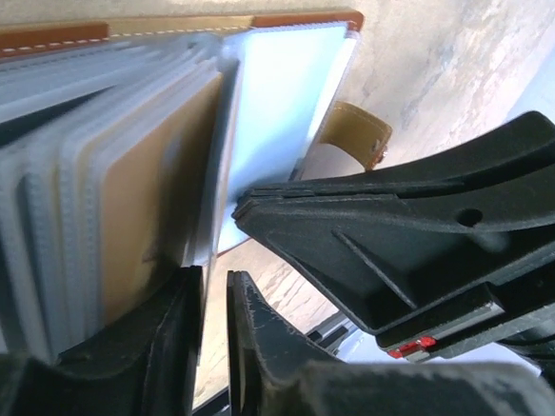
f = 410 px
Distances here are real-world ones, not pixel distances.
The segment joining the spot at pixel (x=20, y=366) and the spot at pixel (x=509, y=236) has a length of 0.16 meters.
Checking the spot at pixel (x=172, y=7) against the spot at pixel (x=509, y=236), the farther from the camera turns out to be the spot at pixel (x=509, y=236).
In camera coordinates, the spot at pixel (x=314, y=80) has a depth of 0.15 meters.
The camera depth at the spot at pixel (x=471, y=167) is 0.16 meters.
